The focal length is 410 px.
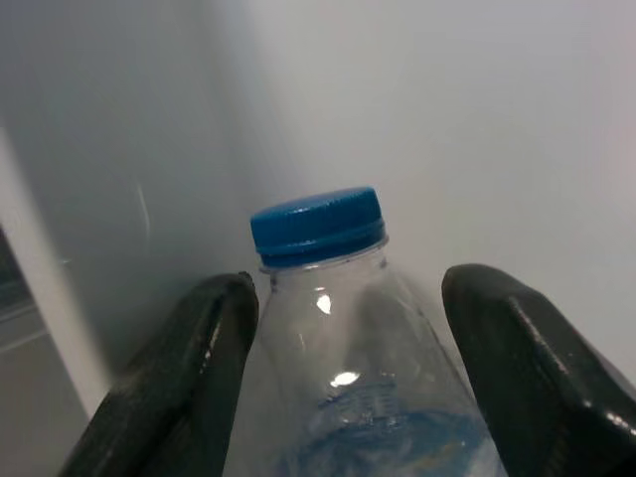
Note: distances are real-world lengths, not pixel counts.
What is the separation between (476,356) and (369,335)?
0.02 m

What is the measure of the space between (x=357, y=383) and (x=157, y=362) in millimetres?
46

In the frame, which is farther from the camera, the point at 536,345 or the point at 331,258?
the point at 331,258

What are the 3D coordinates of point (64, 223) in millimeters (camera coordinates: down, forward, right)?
(-3, 75, -48)

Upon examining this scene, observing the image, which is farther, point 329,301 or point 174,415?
point 329,301

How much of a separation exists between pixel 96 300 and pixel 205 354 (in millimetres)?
26

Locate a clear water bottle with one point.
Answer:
(338,398)

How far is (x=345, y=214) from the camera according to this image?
87 mm

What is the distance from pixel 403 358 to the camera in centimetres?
9.4

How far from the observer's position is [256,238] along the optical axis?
0.09 meters

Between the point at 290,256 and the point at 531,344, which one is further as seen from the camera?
the point at 290,256

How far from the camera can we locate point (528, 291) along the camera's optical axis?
2.85 inches

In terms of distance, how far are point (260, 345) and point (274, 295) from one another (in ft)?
0.04

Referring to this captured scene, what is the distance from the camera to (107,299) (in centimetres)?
7.8

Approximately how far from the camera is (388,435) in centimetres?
9.0

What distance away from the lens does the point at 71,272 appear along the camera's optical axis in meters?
0.07

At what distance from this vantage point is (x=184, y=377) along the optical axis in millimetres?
62

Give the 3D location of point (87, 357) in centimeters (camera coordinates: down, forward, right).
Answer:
(2.1, 7.3, -4.2)
